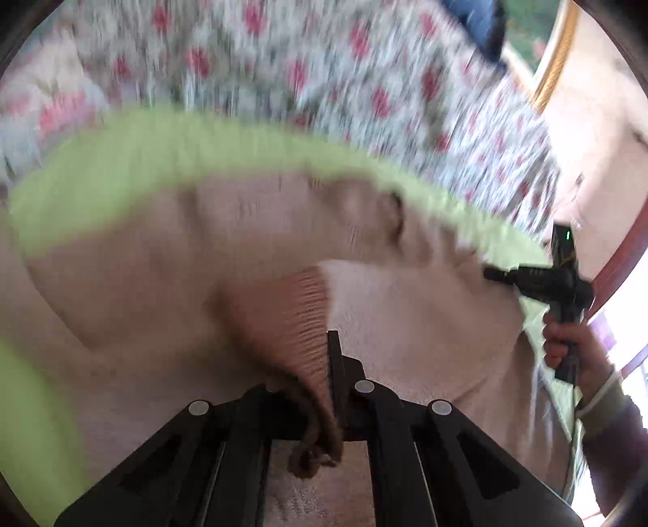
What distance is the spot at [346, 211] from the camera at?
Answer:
I'd estimate 0.258 metres.
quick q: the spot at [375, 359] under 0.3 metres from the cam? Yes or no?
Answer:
yes
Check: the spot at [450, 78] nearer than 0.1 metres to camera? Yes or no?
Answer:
no
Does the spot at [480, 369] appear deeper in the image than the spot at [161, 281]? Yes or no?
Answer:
yes
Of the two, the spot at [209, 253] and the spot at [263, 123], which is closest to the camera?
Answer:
Going with the spot at [209, 253].
